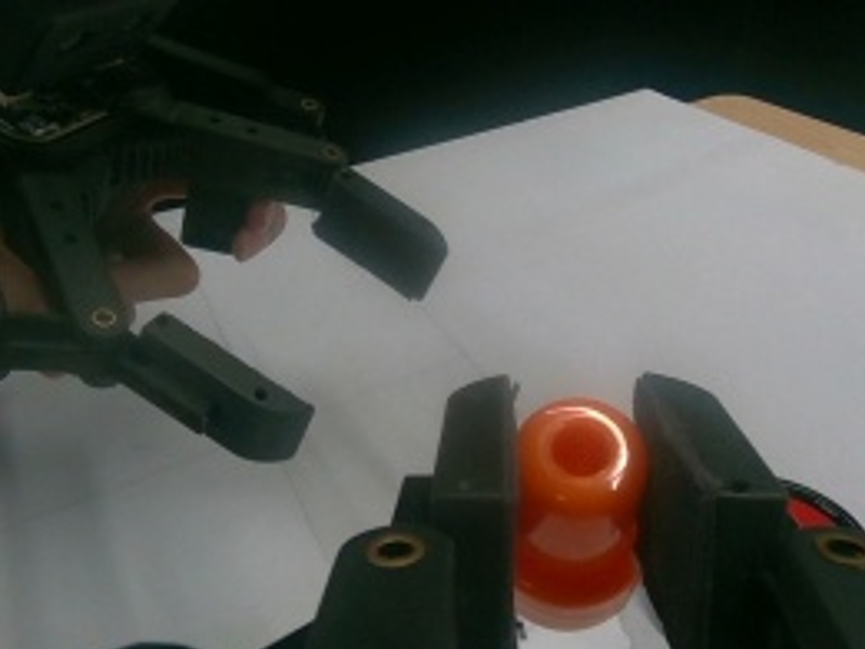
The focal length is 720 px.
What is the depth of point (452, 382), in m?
0.31
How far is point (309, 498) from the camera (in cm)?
26.6
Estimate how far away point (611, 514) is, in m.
0.09
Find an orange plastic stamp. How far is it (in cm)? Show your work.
Position in the image: (584, 465)
Edges: (578, 628), (582, 399)
Size in pixels = √((582 − 578)² + (628 − 399)²) = 229 px
Actual size ≈ 3.2 cm
Distance = focal length × actual size / size in pixels = 720 × 3.2 / 229 = 10.1 cm
